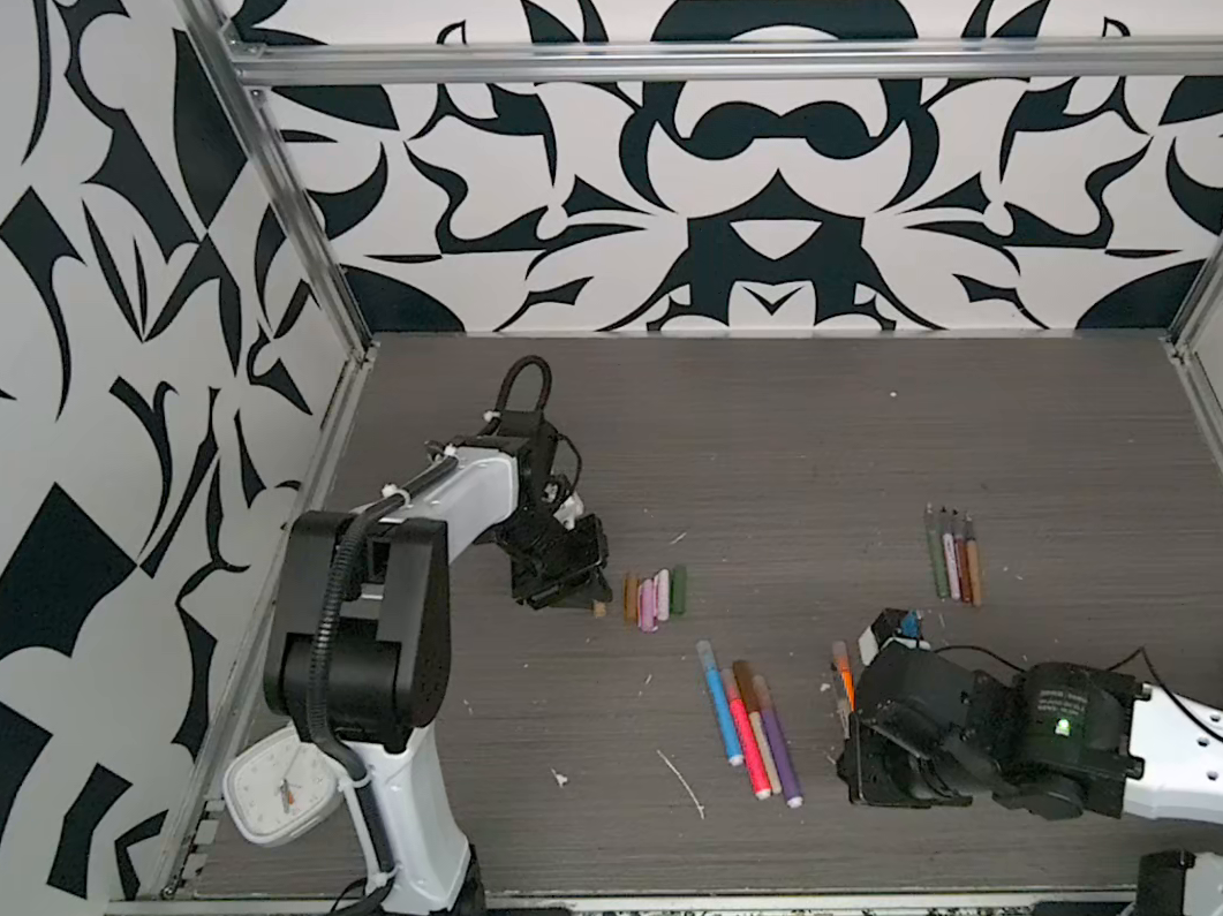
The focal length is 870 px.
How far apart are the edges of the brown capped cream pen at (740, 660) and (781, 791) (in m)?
0.13
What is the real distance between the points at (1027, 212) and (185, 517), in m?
1.04
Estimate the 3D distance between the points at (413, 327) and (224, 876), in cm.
71.7
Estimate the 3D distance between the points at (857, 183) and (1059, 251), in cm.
30.1
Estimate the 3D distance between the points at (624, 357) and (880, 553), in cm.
47.4
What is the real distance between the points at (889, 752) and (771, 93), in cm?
72.1
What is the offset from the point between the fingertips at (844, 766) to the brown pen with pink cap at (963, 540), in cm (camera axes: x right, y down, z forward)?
17.2, -15.5, 27.5
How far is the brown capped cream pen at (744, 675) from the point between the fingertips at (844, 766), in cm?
19.0
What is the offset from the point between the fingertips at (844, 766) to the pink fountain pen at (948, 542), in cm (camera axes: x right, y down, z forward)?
15.3, -15.4, 27.0
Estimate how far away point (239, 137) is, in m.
1.00
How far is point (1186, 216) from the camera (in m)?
1.13
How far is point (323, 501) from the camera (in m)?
1.08
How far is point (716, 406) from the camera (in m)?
1.24
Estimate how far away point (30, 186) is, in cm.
69.9
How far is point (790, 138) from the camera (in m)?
1.05
